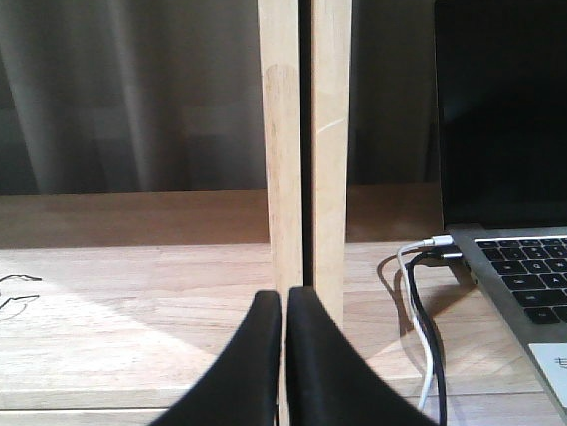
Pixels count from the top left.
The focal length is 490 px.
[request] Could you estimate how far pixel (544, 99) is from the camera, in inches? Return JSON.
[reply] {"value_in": 18.2}
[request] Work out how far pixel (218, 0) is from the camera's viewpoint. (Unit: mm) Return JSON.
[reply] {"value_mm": 583}
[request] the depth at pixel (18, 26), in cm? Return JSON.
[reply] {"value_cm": 57.3}
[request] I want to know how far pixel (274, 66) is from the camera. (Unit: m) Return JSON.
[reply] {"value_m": 0.224}
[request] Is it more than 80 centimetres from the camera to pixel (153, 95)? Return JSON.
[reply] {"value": false}
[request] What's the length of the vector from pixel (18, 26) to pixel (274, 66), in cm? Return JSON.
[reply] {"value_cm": 48.5}
